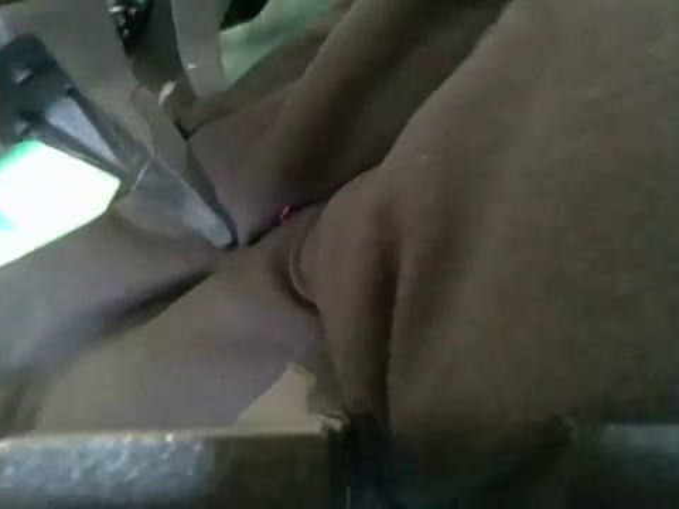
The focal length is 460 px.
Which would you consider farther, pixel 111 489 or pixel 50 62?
pixel 50 62

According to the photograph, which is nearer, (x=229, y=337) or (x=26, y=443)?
(x=26, y=443)

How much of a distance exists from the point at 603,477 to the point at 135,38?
0.605 ft

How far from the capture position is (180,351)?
140 millimetres

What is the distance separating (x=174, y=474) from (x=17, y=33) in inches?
5.29

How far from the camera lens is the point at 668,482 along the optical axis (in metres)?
0.036

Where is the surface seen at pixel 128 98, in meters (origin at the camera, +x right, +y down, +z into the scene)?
(-0.065, -0.048, 0.138)

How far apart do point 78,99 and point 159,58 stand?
1.52 inches

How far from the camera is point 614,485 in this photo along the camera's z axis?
3.6cm

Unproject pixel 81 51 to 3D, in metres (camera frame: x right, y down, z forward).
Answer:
(-0.074, -0.058, 0.128)

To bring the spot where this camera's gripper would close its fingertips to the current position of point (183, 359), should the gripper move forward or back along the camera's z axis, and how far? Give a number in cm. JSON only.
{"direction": "forward", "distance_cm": 3.0}

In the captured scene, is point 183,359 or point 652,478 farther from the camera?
point 183,359

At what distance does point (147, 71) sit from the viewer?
0.167 meters

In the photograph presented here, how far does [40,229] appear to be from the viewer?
37.0 centimetres

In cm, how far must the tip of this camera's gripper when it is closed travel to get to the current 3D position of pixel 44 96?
12.1

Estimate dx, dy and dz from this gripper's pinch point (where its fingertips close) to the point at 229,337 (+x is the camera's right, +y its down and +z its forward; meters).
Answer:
(-0.040, 0.005, 0.024)

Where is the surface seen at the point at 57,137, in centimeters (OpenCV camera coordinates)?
(-9.2, -3.8, 14.7)

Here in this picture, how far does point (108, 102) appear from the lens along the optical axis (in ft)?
0.439

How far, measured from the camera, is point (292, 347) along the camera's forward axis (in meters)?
0.126

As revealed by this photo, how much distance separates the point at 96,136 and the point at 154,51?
40mm

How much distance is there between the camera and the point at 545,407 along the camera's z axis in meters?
0.060

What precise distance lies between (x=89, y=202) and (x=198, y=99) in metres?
0.243

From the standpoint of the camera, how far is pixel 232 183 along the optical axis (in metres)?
0.156
